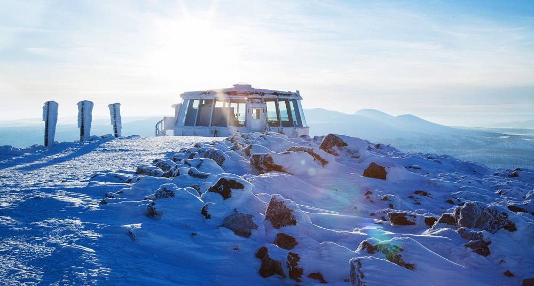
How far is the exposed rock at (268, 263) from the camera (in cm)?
332.4
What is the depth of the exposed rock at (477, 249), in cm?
369.5
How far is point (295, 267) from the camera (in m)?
3.28
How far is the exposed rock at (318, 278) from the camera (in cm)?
319.3
